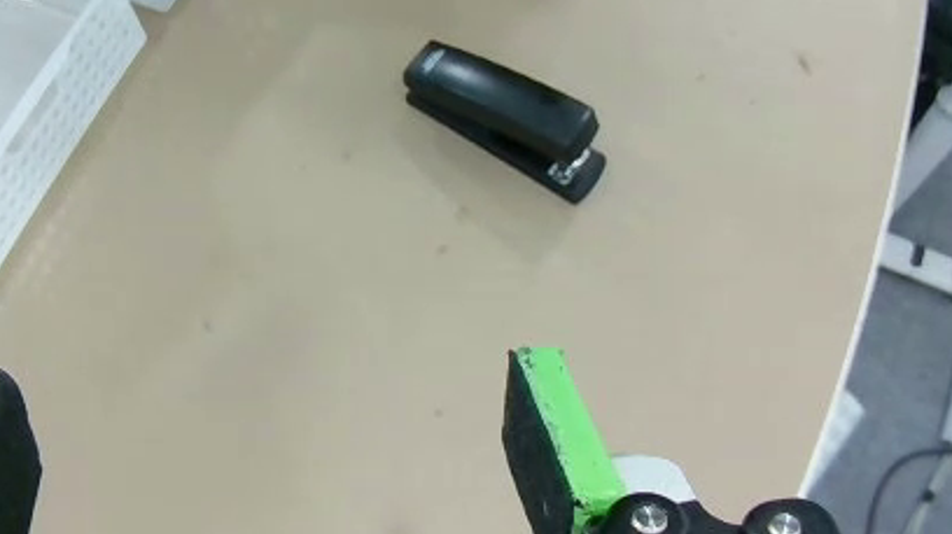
Okay, and how long is the stapler at pixel (507, 122)?
Answer: 11.9 cm
How far into the scene is the stapler at pixel (507, 122), counting from the camera?
Answer: 42.7 cm
